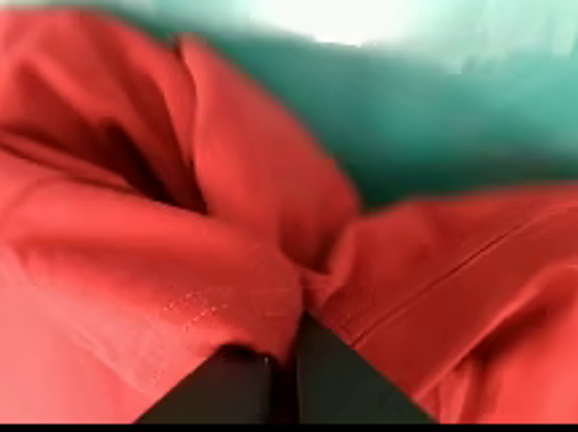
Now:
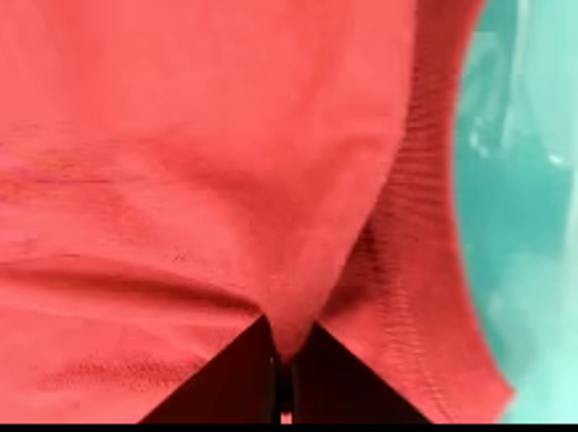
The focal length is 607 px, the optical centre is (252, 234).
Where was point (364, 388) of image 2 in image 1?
on the gripper
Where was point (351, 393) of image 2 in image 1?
on the gripper
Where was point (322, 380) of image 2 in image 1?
on the gripper
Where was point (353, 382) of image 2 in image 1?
on the gripper
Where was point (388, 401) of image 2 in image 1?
on the gripper
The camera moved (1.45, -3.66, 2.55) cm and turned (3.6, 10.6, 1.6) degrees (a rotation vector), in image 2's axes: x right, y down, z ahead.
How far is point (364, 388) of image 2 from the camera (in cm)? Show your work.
Match in image 1: it moves with the camera, so can't triangulate
Estimated depth ≈ 11.4 cm
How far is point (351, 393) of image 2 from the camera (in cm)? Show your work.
Match in image 1: it moves with the camera, so can't triangulate
Estimated depth ≈ 11.2 cm
